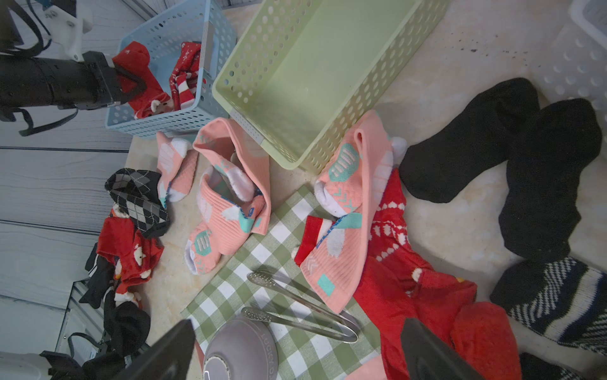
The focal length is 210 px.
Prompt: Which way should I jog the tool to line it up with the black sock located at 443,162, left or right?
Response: Right

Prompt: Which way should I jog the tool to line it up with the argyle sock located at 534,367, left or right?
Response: Right

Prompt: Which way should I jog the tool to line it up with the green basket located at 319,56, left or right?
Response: Right

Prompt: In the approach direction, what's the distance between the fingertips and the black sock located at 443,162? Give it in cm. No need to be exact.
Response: 18 cm

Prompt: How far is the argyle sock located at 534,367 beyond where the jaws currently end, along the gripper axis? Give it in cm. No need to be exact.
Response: 6 cm

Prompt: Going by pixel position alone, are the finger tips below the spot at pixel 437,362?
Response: No

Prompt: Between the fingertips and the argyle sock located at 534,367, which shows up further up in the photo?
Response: The fingertips

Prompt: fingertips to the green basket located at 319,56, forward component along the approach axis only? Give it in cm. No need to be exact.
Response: 35 cm

